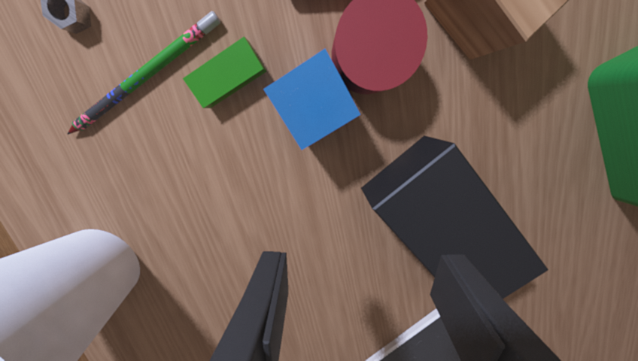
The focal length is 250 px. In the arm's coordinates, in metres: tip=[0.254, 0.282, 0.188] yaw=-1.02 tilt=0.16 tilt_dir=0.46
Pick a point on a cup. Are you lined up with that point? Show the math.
Cup: pixel (62, 295)
Going straight down, the gripper lands at: (341, 199)
Error right in the picture ≈ -0.163 m
Error up in the picture ≈ -0.037 m
Picture right, in the arm's axes = (cos(yaw), sin(yaw)) = (cos(-1.02), sin(-1.02)) = (0.523, -0.852)
Picture up, in the arm's axes = (-sin(yaw), cos(yaw)) = (0.852, 0.523)
Move = error right * picture right + error up * picture up = -0.163 * (0.523, -0.852) + (-0.037) * (0.852, 0.523) = (-0.117, 0.120) m
Target = tip + move = (0.254, 0.282) + (-0.117, 0.120) = (0.137, 0.402) m
Distance to move = sqrt((-0.117)^2 + 0.120^2) = 0.168 m
Lined up (within 0.02 m)? 0.168 >= 0.02, so no
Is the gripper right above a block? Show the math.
Block: pixel (451, 215)
Going straight down, the gripper lands at: (341, 199)
Error right in the picture ≈ 0.062 m
Error up in the picture ≈ 0.007 m (measured parallel to the ground, though from here the point appears below the landing spot)
Picture right, in the arm's axes = (cos(yaw), sin(yaw)) = (cos(-1.02), sin(-1.02)) = (0.523, -0.852)
Picture up, in the arm's axes = (-sin(yaw), cos(yaw)) = (0.852, 0.523)
Move = error right * picture right + error up * picture up = 0.062 * (0.523, -0.852) + 0.007 * (0.852, 0.523) = (0.038, -0.049) m
Target = tip + move = (0.254, 0.282) + (0.038, -0.049) = (0.292, 0.233) m
Distance to move = sqrt(0.038^2 + (-0.049)^2) = 0.062 m
Lined up (within 0.02 m)? 0.062 >= 0.02, so no
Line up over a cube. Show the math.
Cube: pixel (312, 99)
Going straight down, the gripper lands at: (341, 199)
Error right in the picture ≈ -0.022 m
Error up in the picture ≈ 0.072 m
Picture right, in the arm's axes = (cos(yaw), sin(yaw)) = (cos(-1.02), sin(-1.02)) = (0.523, -0.852)
Picture up, in the arm's axes = (-sin(yaw), cos(yaw)) = (0.852, 0.523)
Move = error right * picture right + error up * picture up = -0.022 * (0.523, -0.852) + 0.072 * (0.852, 0.523) = (0.050, 0.056) m
Target = tip + move = (0.254, 0.282) + (0.050, 0.056) = (0.304, 0.338) m
Distance to move = sqrt(0.050^2 + 0.056^2) = 0.075 m
Lined up before moving (within 0.02 m)? 0.075 >= 0.02, so no
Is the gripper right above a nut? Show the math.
Nut: pixel (75, 18)
Going straight down, the gripper lands at: (341, 199)
Error right in the picture ≈ -0.162 m
Error up in the picture ≈ 0.116 m
Picture right, in the arm's axes = (cos(yaw), sin(yaw)) = (cos(-1.02), sin(-1.02)) = (0.523, -0.852)
Picture up, in the arm's axes = (-sin(yaw), cos(yaw)) = (0.852, 0.523)
Move = error right * picture right + error up * picture up = -0.162 * (0.523, -0.852) + 0.116 * (0.852, 0.523) = (0.014, 0.199) m
Target = tip + move = (0.254, 0.282) + (0.014, 0.199) = (0.268, 0.481) m
Distance to move = sqrt(0.014^2 + 0.199^2) = 0.199 m
Lined up (within 0.02 m)? 0.199 >= 0.02, so no
